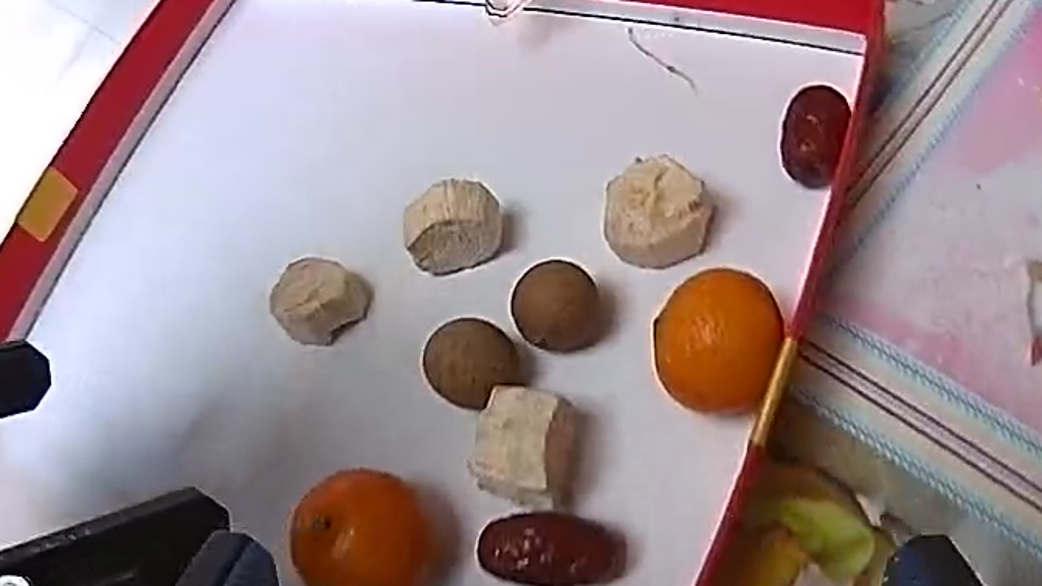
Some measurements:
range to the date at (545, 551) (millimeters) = 201
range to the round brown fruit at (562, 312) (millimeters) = 229
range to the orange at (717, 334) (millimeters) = 202
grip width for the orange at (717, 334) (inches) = 1
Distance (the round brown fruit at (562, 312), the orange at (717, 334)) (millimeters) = 43
